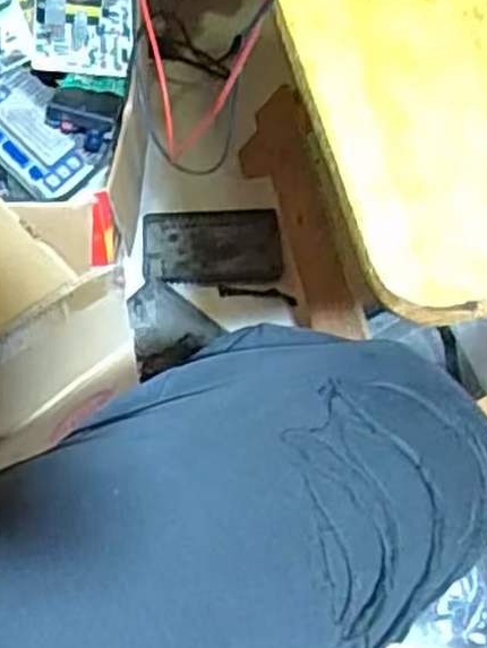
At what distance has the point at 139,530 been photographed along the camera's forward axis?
1.167ft

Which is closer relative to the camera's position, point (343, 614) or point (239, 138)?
point (343, 614)

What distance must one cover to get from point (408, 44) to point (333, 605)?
257 millimetres

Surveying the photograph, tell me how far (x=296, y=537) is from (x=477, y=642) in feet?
1.42

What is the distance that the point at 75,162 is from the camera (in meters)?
0.88

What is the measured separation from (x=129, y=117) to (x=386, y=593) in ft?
2.06

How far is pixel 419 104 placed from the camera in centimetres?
40.5

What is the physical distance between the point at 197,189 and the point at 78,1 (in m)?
0.27

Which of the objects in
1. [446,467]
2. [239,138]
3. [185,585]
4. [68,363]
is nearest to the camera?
[185,585]

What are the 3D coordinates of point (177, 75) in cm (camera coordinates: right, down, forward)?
(-8.9, -33.7, 116.5)

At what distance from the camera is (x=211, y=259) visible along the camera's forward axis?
1.02 metres

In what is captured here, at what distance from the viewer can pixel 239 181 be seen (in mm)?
1080

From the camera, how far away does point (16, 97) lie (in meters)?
0.89

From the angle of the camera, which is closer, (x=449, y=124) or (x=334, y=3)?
(x=449, y=124)

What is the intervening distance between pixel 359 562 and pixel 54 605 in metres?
0.12

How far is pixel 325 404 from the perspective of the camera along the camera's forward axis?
0.39 m

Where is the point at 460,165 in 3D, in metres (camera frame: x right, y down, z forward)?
(0.092, -0.068, 0.385)

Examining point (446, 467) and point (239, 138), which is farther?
point (239, 138)

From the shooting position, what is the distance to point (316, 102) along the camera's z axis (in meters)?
0.40

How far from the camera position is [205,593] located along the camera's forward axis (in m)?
0.35

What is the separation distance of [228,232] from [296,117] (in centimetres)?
15.6

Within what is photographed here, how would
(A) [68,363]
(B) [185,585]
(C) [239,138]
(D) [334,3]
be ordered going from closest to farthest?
(B) [185,585] < (D) [334,3] < (A) [68,363] < (C) [239,138]

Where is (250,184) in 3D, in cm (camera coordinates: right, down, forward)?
(0.9, -17.2, 107.9)
